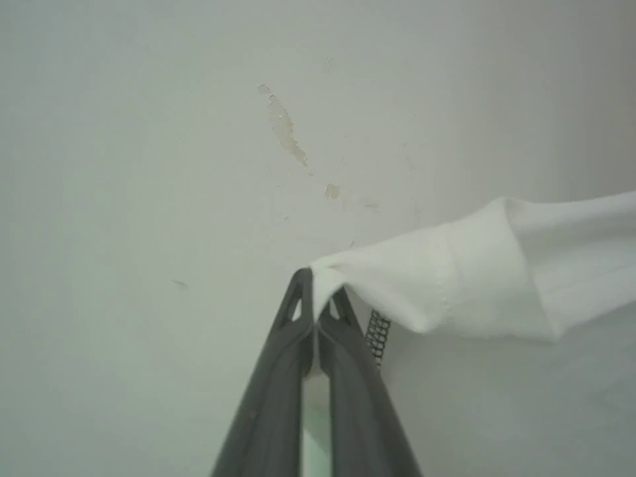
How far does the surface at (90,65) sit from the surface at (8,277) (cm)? 19.4 cm
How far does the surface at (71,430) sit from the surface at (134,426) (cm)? 5.8 cm
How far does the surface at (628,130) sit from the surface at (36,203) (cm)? 66.6 cm
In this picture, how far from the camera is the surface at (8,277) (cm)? 27.8 cm
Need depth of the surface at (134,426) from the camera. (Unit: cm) 32.5 cm
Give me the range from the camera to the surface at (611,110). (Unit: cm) 40.2 cm
